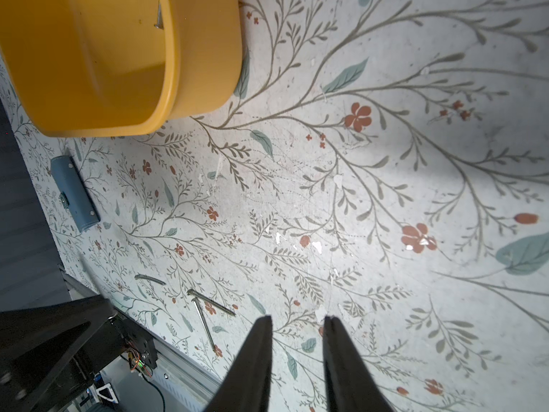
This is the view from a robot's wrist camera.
Measured from the fingertips, the flat blue case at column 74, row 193 is 44.1 cm away.
Measured from the fingertips, the box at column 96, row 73 is 32.6 cm away.
